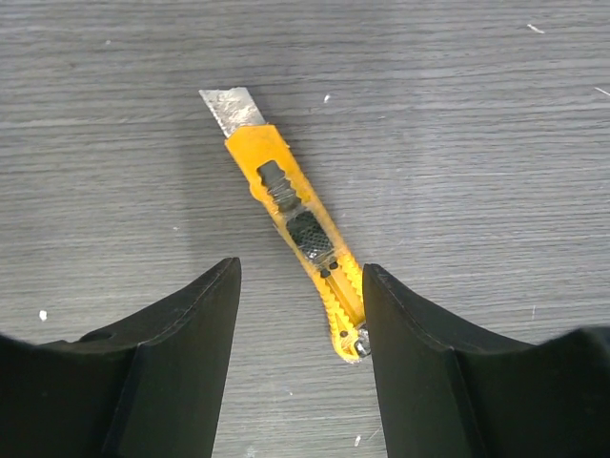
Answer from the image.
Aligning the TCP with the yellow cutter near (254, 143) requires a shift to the left.
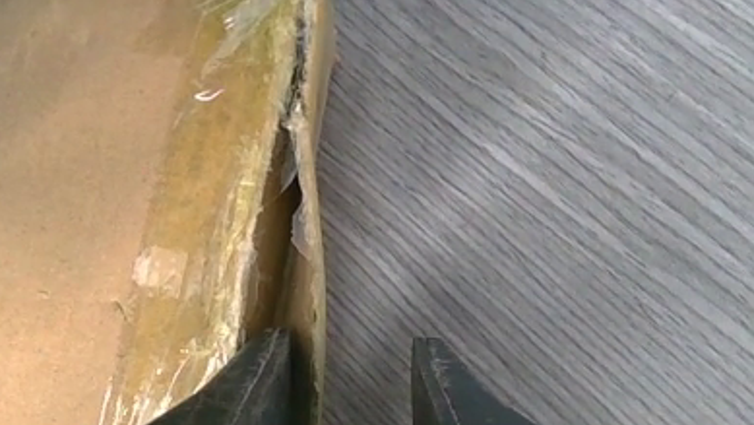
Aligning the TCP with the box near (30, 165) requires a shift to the left.
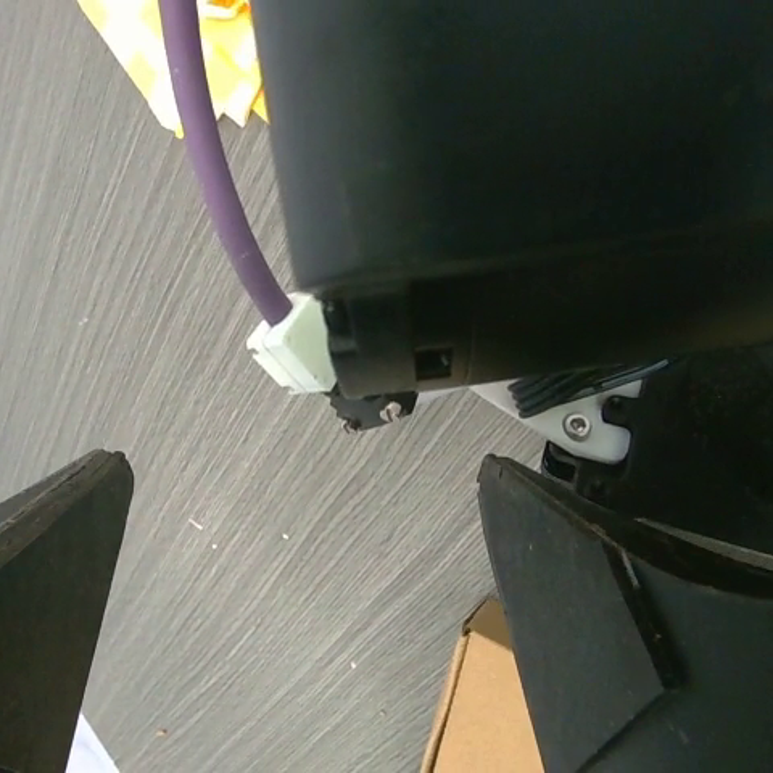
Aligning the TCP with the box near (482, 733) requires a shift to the right.
